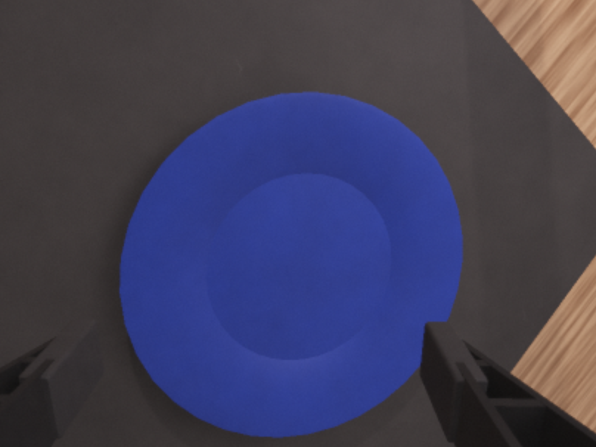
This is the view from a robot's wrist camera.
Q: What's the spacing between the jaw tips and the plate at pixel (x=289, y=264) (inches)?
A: 4.3
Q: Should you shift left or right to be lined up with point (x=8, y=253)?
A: left
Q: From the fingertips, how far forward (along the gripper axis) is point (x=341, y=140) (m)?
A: 0.116
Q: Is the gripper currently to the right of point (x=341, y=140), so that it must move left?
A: no
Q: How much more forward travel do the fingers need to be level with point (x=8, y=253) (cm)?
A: 7.5
